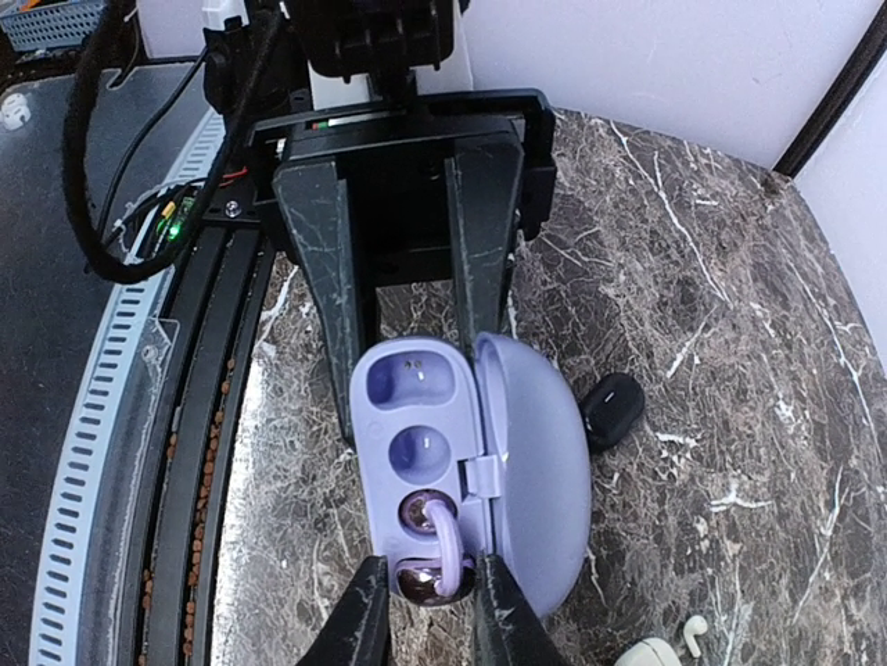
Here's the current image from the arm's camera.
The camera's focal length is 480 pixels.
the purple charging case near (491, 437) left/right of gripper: right
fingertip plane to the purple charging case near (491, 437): 1.5 centimeters
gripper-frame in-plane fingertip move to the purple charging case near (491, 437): right 1.2 centimeters, then up 2.7 centimeters
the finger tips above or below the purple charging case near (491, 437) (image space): below
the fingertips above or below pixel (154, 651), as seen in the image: above
